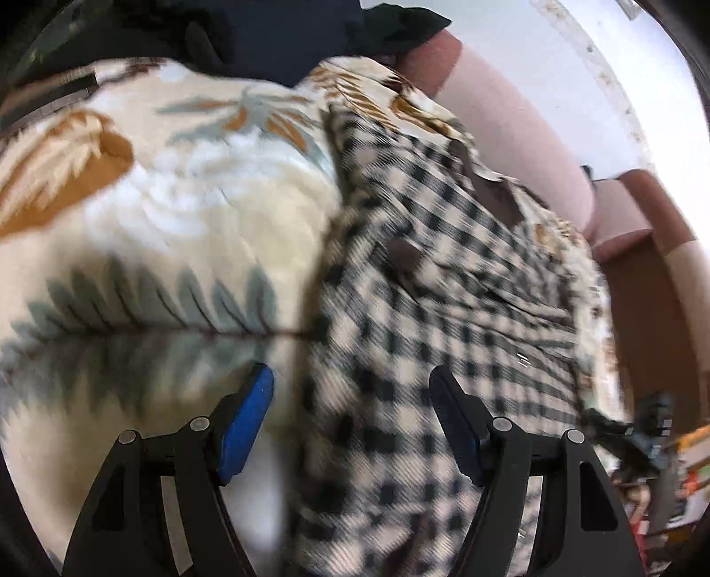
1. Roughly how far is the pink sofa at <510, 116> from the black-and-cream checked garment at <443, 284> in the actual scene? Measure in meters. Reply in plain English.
Straight-line distance, the pink sofa at <510, 116> to the black-and-cream checked garment at <443, 284>: 0.576m.
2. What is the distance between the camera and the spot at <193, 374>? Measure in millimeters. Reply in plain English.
The distance from the camera to the spot at <193, 374> is 97mm.
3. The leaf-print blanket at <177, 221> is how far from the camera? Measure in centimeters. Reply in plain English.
The camera is separated from the leaf-print blanket at <177, 221> by 11.8cm.
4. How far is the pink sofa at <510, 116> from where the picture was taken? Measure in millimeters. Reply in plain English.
Relative to the camera, the pink sofa at <510, 116> sits at a depth of 445mm.
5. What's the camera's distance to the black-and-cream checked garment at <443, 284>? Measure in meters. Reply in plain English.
The black-and-cream checked garment at <443, 284> sits 0.176m from the camera.
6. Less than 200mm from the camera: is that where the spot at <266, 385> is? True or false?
True
